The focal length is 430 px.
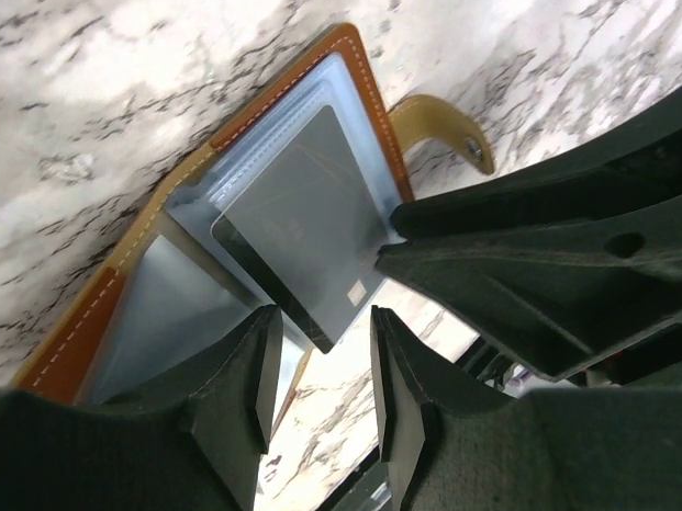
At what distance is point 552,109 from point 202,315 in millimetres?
232

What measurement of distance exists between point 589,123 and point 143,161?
0.298 metres

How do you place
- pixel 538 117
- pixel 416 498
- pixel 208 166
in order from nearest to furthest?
pixel 416 498
pixel 208 166
pixel 538 117

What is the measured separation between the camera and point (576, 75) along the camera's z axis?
0.251 meters

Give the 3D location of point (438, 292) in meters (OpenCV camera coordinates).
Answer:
(0.036, 0.014, 0.160)

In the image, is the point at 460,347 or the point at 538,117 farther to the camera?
the point at 460,347

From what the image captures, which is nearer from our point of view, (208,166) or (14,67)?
(14,67)

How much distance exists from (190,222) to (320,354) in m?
0.114

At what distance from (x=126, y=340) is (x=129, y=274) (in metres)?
0.017

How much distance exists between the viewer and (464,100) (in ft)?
0.632

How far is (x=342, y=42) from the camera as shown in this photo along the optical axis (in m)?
0.135

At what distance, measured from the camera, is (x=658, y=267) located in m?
0.114

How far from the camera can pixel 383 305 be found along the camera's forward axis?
0.748 feet

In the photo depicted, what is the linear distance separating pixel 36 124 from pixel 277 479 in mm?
215

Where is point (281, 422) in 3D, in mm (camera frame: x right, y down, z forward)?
(-30, 85, 216)

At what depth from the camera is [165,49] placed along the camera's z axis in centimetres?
10.6

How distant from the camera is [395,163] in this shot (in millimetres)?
170

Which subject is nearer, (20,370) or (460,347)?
(20,370)

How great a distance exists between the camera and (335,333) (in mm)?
178

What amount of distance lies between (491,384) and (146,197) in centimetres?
37.1

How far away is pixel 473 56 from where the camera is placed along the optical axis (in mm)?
184

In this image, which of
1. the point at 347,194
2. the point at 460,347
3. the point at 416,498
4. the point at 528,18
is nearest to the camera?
the point at 416,498

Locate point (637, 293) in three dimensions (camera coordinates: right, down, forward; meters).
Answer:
(0.093, 0.012, 0.133)
